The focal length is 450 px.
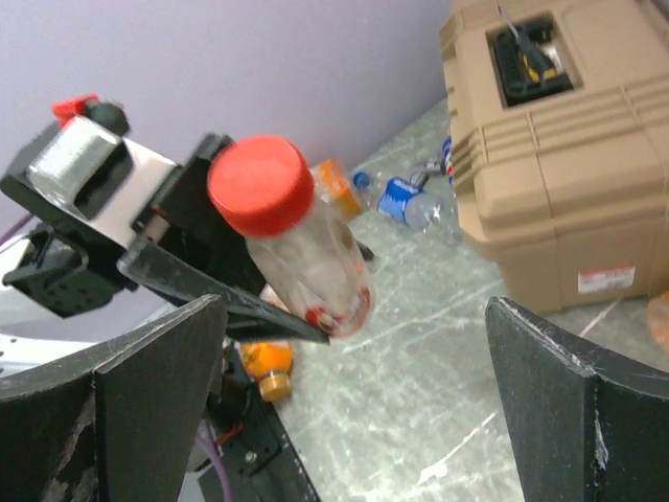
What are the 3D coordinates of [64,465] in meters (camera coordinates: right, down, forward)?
(-0.043, 0.034, 0.076)

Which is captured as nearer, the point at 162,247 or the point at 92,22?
the point at 162,247

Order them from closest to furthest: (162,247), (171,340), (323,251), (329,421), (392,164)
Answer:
(171,340), (323,251), (162,247), (329,421), (392,164)

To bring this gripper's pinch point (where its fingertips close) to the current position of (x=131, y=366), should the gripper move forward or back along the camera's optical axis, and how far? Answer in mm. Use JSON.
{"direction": "back", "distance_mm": 53}

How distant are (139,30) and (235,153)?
21.38 inches

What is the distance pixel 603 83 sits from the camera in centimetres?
40.7

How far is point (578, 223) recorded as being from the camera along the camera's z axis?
37.0 cm

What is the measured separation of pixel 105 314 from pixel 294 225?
2.432 feet

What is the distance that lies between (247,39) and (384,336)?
477 millimetres

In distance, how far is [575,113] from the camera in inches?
15.67

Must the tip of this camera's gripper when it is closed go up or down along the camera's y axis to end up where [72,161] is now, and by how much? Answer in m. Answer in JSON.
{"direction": "up", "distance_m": 0.061}

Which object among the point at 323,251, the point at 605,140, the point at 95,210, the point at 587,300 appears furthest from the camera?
the point at 587,300

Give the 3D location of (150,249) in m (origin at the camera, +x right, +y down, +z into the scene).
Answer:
(-0.102, -0.001, 0.261)

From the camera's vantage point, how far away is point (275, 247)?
19.8 cm

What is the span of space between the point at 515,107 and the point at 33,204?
43.3 cm

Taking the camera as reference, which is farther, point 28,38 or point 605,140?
point 28,38

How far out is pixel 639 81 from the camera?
388 millimetres

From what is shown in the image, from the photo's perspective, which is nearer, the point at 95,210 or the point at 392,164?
the point at 95,210

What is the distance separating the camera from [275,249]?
0.20 metres

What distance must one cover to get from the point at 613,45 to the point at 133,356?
52.3 cm

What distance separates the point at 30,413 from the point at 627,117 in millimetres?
449

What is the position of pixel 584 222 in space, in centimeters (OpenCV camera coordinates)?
(21.3, -2.4, 36.7)

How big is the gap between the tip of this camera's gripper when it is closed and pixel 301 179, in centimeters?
5.8

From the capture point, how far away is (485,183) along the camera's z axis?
401mm

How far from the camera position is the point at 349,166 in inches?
34.60

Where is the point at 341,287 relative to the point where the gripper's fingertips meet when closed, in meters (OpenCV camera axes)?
(-0.003, 0.001, 0.089)

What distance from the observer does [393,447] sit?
1.692ft
